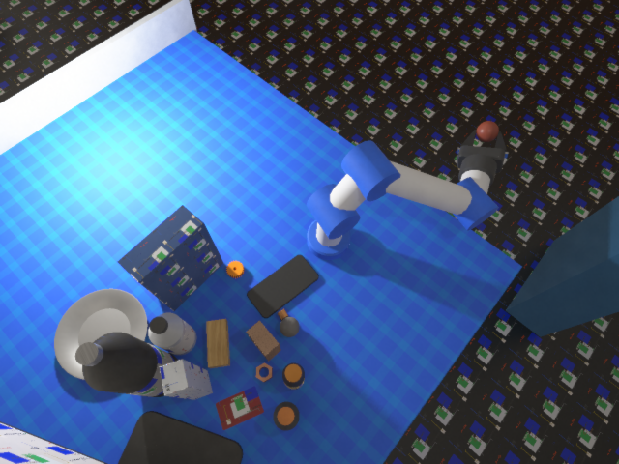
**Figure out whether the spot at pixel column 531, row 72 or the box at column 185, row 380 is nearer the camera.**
The box at column 185, row 380

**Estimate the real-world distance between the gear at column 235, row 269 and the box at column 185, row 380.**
Around 32.4 centimeters

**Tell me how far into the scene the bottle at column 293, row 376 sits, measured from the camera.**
Around 70.1 centimeters

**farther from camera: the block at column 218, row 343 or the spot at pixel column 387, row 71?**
The spot at pixel column 387, row 71

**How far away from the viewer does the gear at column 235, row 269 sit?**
Around 91.3 centimeters

